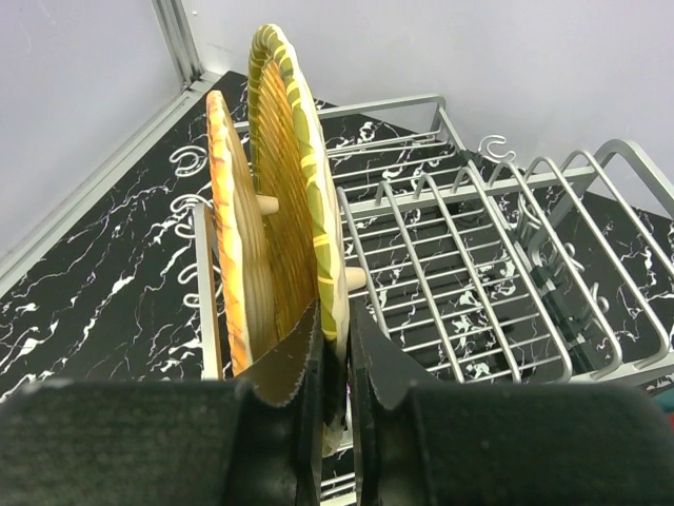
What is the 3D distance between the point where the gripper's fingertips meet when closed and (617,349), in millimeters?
174

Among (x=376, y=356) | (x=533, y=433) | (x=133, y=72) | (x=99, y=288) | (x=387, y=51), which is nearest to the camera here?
(x=533, y=433)

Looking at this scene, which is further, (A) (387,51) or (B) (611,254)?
(A) (387,51)

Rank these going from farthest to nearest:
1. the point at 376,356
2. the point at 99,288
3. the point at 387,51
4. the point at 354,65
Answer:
1. the point at 354,65
2. the point at 387,51
3. the point at 99,288
4. the point at 376,356

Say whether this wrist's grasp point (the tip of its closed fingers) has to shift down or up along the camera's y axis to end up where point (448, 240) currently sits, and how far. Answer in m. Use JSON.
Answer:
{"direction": "up", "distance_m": 0.041}

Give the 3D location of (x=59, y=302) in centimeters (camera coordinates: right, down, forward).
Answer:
(-32.5, 5.1, 47.1)

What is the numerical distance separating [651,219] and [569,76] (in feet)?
0.786

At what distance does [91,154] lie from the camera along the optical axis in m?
0.614

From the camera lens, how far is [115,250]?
509 mm

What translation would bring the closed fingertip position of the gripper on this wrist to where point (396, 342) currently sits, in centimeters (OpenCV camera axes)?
(6.3, 7.4, 30.9)

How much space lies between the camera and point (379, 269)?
0.503 metres

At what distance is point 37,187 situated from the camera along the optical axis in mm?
557

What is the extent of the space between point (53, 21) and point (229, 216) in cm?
54.3

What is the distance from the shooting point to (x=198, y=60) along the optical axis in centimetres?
70.6

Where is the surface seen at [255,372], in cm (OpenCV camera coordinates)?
(-1.7, 2.3, 8.4)

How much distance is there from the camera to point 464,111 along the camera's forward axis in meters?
0.566

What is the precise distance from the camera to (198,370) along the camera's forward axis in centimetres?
43.6

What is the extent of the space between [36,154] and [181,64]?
0.279 m

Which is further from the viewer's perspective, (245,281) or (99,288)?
(99,288)

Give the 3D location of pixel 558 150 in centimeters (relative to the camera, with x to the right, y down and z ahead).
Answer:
(29.3, -14.5, 55.2)

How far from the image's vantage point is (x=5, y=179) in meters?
0.516

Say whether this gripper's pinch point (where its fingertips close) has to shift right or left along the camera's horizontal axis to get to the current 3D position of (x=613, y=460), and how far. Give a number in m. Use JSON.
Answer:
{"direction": "right", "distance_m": 0.022}

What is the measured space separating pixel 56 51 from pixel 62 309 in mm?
322

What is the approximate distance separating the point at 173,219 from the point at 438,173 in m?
0.366

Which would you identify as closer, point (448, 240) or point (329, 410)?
point (329, 410)

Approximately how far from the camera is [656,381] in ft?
1.447

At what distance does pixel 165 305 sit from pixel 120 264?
0.086 metres
